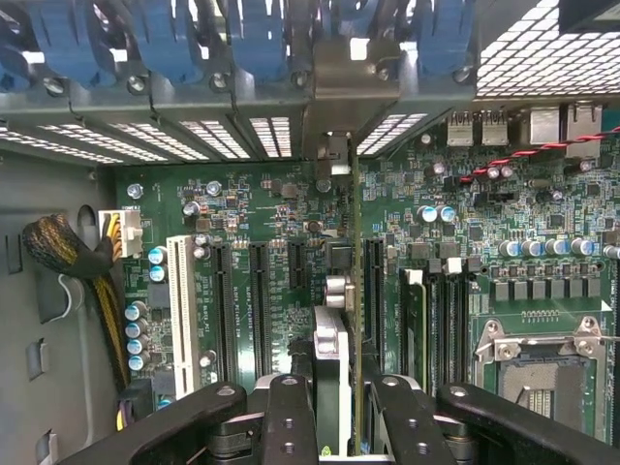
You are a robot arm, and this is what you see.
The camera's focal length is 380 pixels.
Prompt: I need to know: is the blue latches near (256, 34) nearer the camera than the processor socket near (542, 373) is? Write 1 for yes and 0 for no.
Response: 1

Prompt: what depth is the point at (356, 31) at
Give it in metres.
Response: 0.089 metres.

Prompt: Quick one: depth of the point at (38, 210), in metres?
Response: 0.151 metres.

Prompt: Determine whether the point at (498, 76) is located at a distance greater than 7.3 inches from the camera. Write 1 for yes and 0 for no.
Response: 0

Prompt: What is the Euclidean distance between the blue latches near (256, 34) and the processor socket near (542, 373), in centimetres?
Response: 23.0 centimetres.

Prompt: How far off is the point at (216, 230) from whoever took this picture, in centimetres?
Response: 20.5 centimetres.

